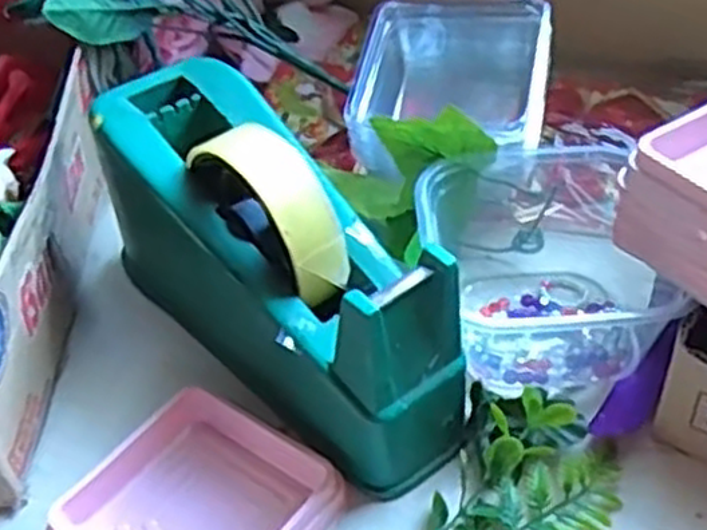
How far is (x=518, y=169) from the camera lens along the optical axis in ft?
1.509

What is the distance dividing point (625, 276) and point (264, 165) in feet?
0.673

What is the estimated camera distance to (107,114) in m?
0.421

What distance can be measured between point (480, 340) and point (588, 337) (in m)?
0.051

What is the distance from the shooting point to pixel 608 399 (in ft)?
1.377

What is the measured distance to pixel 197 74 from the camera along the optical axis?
0.450 metres

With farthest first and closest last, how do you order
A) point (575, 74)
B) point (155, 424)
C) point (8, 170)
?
point (575, 74) > point (8, 170) > point (155, 424)

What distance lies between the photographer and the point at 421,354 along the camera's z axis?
35.7 cm

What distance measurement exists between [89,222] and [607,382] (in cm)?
28.4

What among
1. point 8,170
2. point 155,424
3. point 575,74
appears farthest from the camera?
point 575,74

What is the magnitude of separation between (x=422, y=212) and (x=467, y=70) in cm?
14.2

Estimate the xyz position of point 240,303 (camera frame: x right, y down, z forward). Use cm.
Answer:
(-4.7, 1.6, 38.5)

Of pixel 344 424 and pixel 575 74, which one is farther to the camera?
pixel 575 74

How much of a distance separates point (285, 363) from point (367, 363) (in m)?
0.048

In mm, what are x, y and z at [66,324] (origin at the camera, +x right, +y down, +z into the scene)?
(-141, 29, 458)

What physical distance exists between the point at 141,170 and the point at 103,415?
0.120m

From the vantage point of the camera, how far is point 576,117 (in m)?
0.545

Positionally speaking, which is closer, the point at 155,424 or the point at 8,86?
the point at 155,424

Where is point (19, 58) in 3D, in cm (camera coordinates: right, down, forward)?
(-17.9, -11.1, 50.2)

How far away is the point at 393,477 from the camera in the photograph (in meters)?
0.380

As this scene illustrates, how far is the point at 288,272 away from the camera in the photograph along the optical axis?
387 millimetres

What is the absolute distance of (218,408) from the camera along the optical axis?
41.3 cm

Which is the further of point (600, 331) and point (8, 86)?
point (8, 86)
